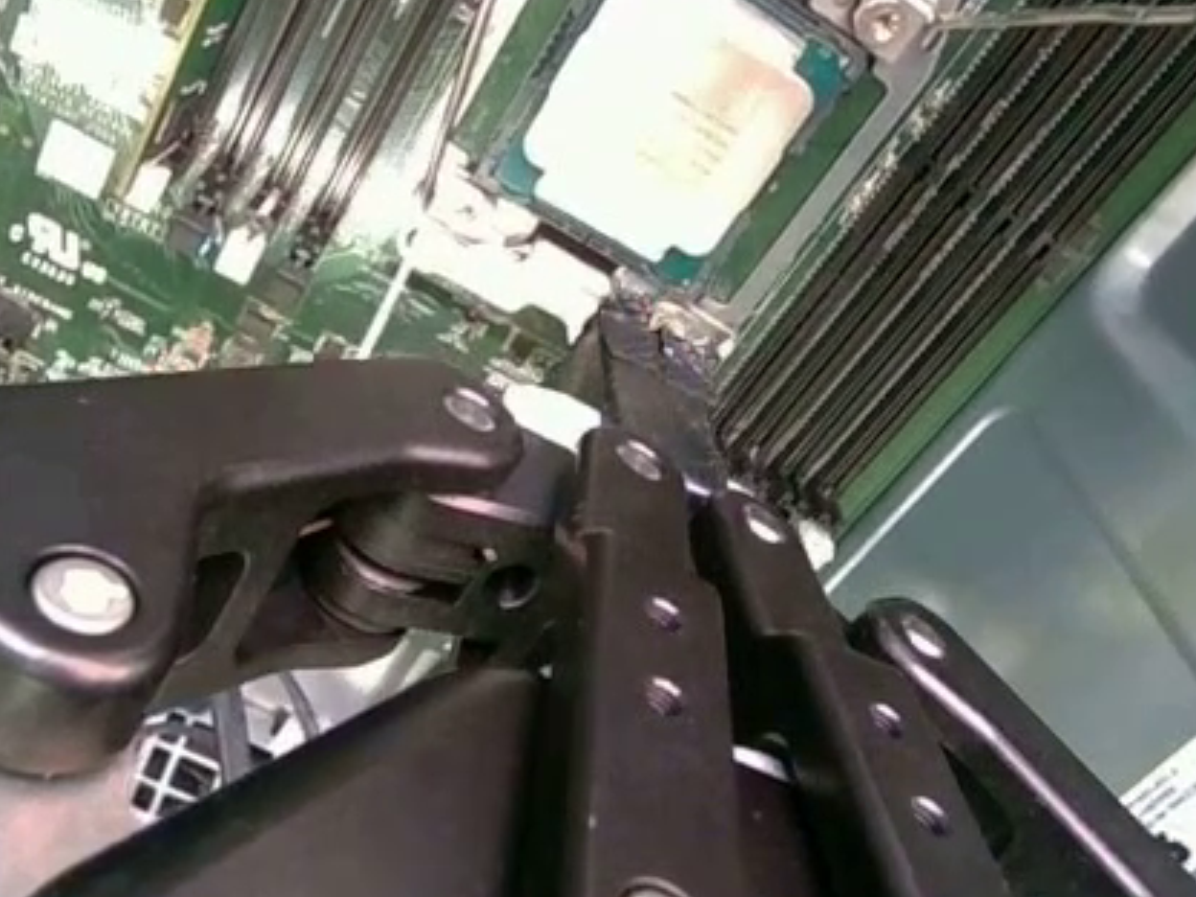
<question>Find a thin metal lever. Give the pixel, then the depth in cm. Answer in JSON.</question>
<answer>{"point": [1119, 12], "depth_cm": 15.7}</answer>
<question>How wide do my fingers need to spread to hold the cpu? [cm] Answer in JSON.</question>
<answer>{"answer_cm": 4.4}</answer>
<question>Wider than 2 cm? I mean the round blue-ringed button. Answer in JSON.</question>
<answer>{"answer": null}</answer>
